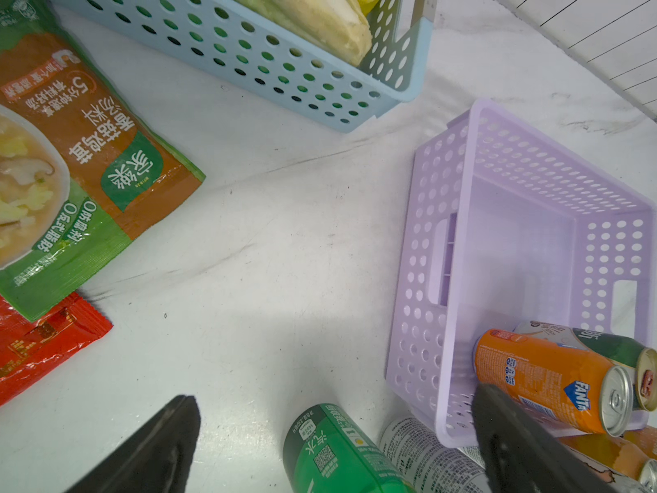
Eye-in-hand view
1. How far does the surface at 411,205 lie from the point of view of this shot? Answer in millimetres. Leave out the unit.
285
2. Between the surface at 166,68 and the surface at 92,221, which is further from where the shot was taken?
surface at 166,68
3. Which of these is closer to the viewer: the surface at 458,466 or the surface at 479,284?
surface at 458,466
